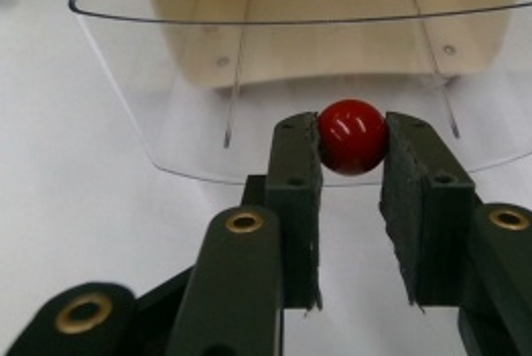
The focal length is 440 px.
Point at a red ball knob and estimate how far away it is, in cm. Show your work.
Pixel: (352, 137)
Edges: (352, 100), (352, 173)
Span in pixels = 173 - 100 = 73 px
Real span ≈ 1.7 cm
Depth = focal length · real span / span in pixels = 440 · 1.7 / 73 = 10.2 cm
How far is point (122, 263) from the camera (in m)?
0.149
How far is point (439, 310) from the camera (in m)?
0.134
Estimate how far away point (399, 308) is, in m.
0.135
